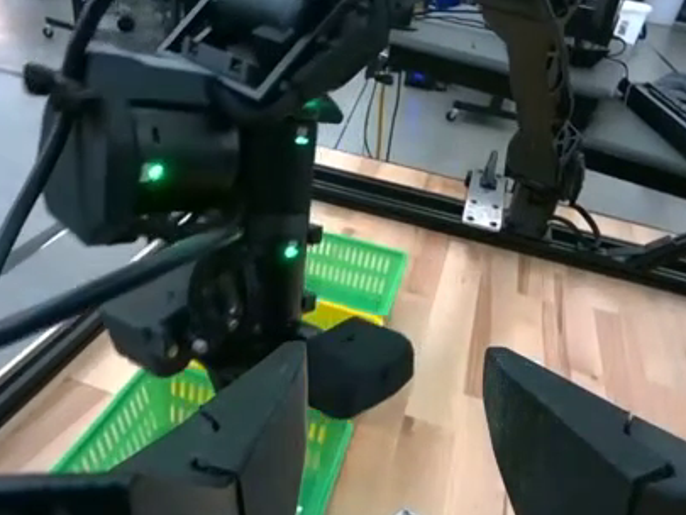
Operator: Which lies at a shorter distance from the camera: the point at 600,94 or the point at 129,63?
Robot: the point at 129,63
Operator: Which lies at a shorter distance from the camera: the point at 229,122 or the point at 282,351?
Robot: the point at 282,351
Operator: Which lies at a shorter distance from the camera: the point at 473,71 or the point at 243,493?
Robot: the point at 243,493
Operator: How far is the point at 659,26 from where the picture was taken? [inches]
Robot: 187.4 inches
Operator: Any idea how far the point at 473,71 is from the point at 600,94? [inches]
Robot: 9.1 inches
